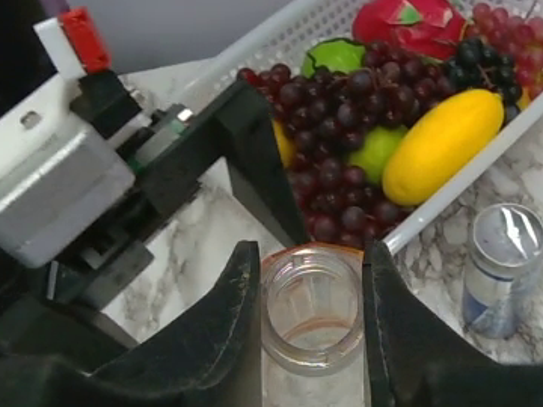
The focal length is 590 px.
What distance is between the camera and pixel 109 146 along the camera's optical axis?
7.22 inches

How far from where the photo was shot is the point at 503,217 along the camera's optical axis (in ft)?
1.229

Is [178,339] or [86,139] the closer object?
[178,339]

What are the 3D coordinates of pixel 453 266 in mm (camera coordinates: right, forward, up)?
(161, 513, -56)

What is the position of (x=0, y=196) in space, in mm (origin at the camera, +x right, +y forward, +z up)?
(-74, 173, 2)

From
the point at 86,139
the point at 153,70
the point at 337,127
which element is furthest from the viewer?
the point at 153,70

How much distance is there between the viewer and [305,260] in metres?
0.147

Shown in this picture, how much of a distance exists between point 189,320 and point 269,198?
179 mm

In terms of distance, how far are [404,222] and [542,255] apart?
0.102 metres

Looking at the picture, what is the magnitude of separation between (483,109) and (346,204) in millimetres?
135

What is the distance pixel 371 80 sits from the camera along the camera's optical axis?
49.0 centimetres

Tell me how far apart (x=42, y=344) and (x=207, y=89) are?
367 mm

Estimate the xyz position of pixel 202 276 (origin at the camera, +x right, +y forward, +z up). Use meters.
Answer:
(-0.062, 0.568, -0.068)

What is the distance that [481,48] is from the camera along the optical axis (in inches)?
20.30

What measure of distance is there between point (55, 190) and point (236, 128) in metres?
0.079

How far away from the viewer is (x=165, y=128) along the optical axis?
0.242 metres

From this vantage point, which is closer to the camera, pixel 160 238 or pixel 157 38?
pixel 160 238

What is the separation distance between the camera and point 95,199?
18.3 cm

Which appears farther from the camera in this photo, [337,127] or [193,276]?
[193,276]

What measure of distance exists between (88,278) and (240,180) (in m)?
0.076

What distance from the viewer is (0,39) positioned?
0.236 metres

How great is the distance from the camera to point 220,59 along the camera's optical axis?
566mm

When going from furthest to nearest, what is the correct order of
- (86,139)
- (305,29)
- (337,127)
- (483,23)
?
(305,29) > (483,23) > (337,127) > (86,139)
